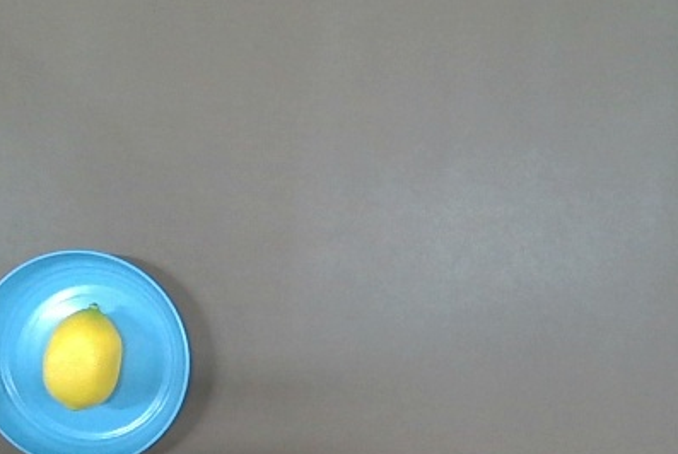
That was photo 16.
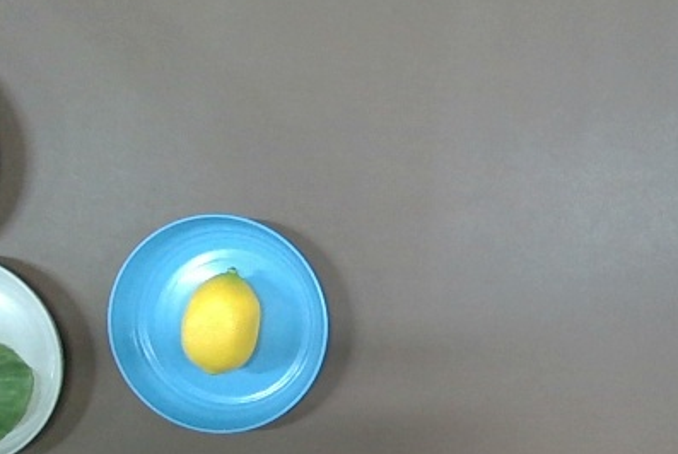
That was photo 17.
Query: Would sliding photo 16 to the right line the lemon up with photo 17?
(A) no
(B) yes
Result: (B)
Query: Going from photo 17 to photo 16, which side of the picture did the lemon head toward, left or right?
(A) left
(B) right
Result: (A)
